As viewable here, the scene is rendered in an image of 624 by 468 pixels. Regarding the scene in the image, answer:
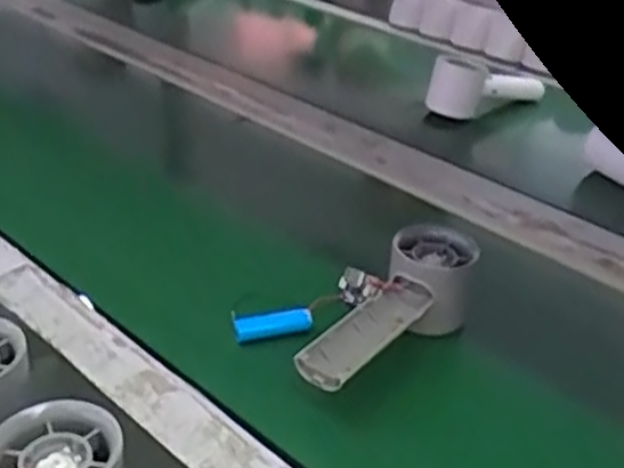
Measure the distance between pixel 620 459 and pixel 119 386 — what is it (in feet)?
1.259

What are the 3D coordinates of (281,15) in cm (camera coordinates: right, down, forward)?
(-5.1, -36.5, 135.3)

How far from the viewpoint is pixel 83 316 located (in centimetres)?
52.7

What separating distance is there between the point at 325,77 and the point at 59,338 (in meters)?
1.108

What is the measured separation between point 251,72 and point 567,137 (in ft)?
2.091

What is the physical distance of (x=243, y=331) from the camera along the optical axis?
1.672 feet

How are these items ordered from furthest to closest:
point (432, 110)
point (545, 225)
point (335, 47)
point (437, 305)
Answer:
point (335, 47), point (432, 110), point (545, 225), point (437, 305)

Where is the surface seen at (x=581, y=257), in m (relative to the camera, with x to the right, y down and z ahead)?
(0.215, 0.019, 0.645)

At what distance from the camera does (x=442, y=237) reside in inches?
21.68

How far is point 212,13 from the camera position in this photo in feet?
4.460

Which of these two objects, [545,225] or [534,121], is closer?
[545,225]

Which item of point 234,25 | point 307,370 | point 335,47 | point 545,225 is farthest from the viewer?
point 335,47

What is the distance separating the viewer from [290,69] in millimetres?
1472

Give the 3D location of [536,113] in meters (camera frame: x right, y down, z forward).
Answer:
(0.262, -0.140, 0.942)

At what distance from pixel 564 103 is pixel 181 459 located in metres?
0.690

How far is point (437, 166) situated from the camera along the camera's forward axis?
74.4 centimetres

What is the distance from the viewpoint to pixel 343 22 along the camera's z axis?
4.776 feet

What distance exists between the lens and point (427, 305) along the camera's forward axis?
51.4cm

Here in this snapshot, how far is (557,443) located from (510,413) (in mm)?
45

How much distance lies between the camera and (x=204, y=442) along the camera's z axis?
43.6cm

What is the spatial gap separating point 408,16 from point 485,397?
0.708m

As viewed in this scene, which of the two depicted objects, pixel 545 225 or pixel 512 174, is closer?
pixel 545 225

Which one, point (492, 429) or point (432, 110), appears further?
point (432, 110)
